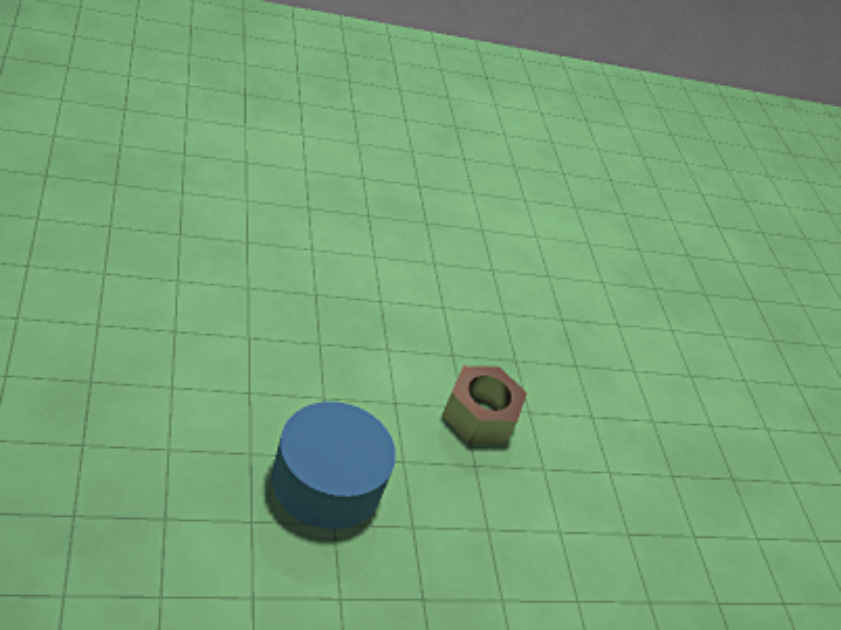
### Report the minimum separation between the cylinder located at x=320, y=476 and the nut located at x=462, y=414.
5.3 cm.

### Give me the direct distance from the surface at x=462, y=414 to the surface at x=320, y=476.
10.1 cm.

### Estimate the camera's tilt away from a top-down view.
48°.

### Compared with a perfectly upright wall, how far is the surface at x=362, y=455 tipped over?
90°.

